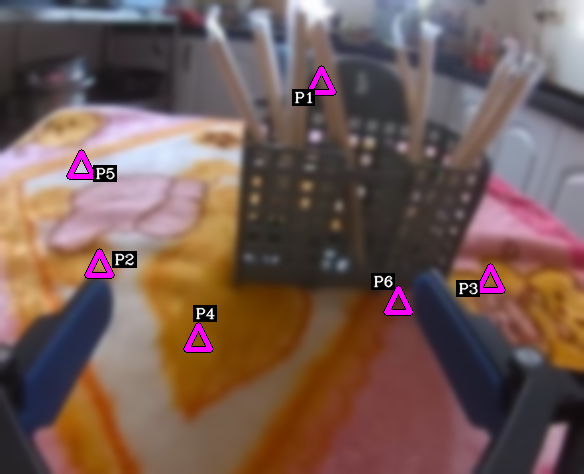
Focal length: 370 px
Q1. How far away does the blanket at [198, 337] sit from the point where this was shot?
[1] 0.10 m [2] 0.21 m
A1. 2

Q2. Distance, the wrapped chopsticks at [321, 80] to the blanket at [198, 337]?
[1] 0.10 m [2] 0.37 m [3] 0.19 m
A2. 3

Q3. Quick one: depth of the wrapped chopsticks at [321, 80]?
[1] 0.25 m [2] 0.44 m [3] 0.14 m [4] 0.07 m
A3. 1

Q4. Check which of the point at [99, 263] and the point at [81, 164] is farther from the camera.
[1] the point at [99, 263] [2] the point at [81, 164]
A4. 2

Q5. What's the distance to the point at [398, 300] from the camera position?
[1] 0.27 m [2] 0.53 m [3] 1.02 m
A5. 1

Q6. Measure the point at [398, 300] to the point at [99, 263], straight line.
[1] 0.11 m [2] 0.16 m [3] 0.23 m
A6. 3

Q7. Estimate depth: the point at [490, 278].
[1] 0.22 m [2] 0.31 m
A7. 2

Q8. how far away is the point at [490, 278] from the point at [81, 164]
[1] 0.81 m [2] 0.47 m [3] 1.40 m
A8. 2

